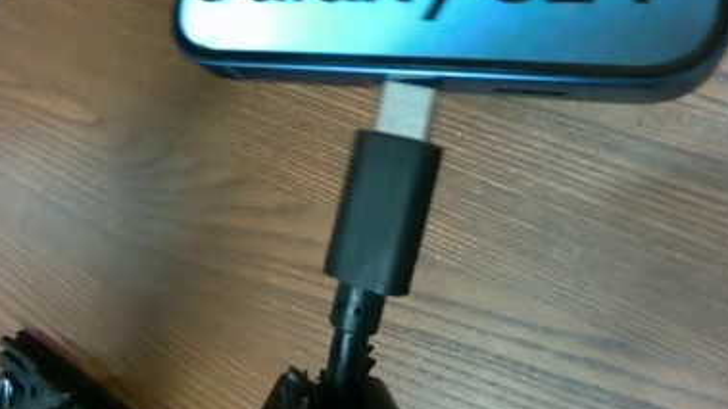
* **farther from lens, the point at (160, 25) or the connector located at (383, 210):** the point at (160, 25)
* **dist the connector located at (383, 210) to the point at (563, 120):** 22.2 cm
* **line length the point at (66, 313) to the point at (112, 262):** 7.7 cm
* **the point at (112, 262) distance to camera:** 45.1 cm
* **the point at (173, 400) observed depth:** 44.3 cm
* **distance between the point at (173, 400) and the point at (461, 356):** 22.6 cm
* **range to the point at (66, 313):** 48.8 cm
